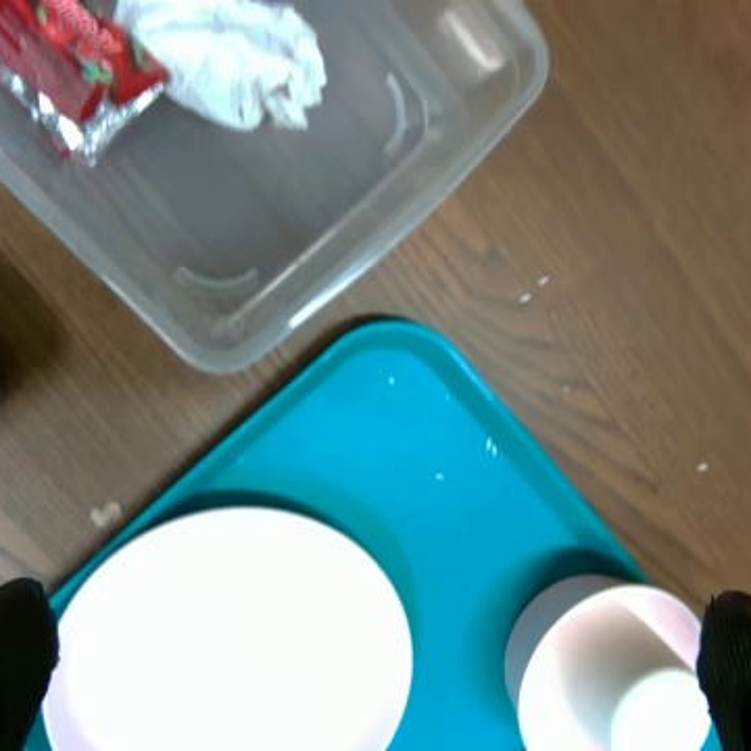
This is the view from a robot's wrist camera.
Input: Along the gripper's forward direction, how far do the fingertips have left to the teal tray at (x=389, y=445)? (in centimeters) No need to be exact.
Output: 25 centimetres
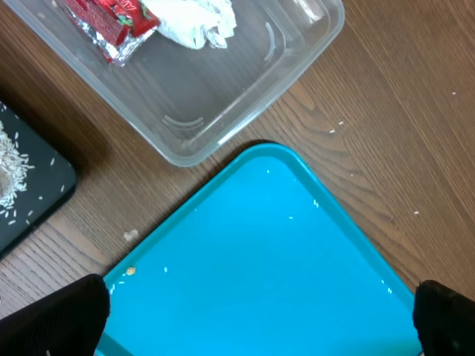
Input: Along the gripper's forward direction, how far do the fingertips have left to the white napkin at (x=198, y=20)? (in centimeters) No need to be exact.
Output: 24 centimetres
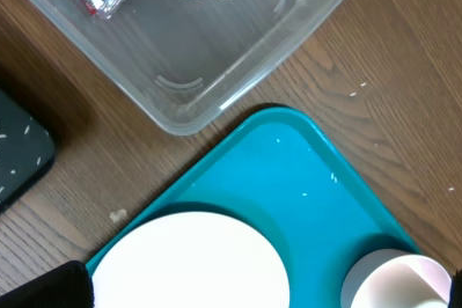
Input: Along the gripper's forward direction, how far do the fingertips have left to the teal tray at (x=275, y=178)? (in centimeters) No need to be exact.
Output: 25 centimetres
